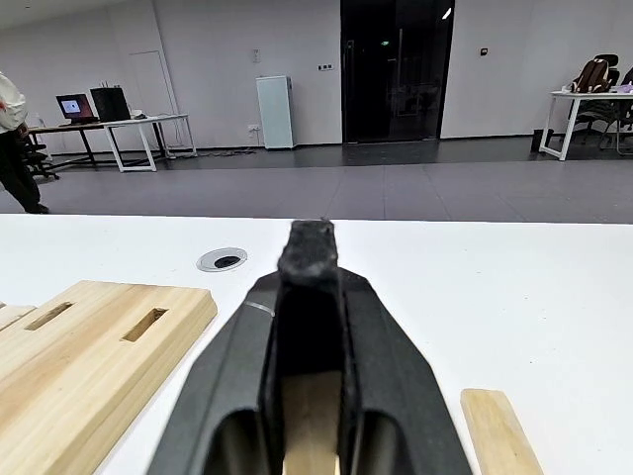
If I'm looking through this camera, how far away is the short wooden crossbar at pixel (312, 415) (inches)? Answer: 2.8
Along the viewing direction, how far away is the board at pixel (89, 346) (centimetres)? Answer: 18.6
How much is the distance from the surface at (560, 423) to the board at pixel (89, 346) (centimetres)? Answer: 26.6
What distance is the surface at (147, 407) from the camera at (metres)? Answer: 0.173
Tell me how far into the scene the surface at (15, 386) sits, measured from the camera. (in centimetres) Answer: 16.0
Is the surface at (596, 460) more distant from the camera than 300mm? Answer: No.
